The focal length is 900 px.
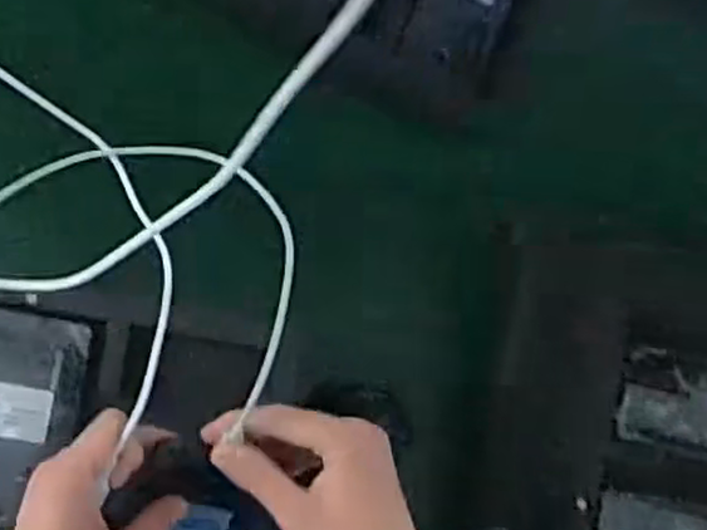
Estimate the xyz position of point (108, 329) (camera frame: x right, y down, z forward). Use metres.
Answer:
(-0.166, 0.044, 0.593)

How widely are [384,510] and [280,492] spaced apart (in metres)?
0.056

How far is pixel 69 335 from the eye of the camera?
588 mm

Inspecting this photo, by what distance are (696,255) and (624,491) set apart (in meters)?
0.187

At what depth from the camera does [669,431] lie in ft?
2.298

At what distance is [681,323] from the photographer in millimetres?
731

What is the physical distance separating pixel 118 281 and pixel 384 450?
0.728 feet

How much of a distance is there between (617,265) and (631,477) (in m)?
0.156

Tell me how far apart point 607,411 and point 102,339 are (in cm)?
36.7

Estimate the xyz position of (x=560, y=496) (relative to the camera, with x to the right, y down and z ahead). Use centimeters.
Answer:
(14.7, 16.9, 66.9)

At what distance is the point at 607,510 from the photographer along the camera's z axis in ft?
2.209

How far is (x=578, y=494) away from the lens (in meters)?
0.666

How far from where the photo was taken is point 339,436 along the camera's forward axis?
481mm

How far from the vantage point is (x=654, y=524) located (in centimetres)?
68.5

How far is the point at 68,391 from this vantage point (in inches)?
23.13

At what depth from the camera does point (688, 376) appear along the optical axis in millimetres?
716

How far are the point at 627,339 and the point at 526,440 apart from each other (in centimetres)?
10.3

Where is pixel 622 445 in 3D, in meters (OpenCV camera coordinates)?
(0.193, 0.133, 0.685)
